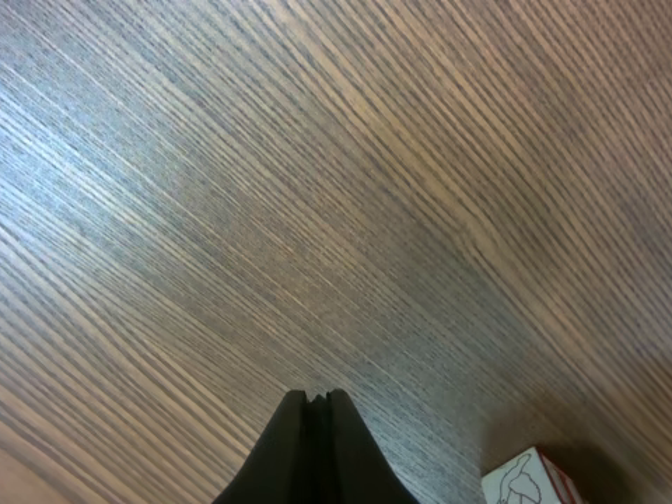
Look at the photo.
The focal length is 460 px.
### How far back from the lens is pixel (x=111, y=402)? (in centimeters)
20.5 centimetres

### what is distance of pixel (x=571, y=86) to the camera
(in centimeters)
14.8 centimetres

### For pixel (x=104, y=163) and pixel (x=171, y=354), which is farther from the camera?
pixel (x=171, y=354)

